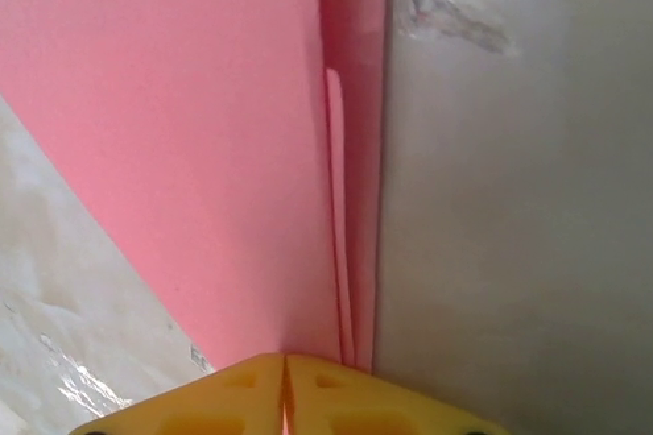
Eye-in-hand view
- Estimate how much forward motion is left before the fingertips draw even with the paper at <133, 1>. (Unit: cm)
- Roughly 2.0 cm
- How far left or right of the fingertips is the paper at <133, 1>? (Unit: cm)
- 2.6 cm to the left
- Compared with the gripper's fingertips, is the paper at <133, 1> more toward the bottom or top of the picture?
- Top
